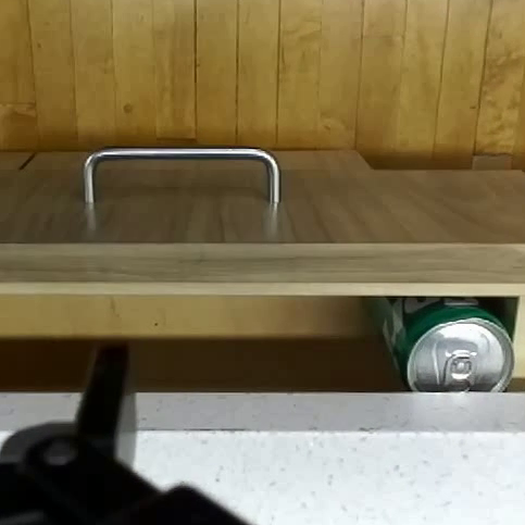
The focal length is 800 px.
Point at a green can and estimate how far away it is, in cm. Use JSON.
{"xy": [449, 344], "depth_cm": 39.7}
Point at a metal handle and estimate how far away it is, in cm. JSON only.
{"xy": [116, 153], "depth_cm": 43.1}
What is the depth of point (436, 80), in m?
1.132
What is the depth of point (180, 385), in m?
0.510
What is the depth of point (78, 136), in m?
1.158
